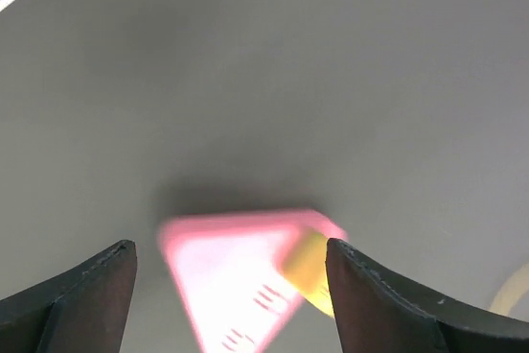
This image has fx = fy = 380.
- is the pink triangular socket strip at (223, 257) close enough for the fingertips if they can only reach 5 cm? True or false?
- false
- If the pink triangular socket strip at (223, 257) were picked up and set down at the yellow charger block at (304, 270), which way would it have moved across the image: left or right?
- right
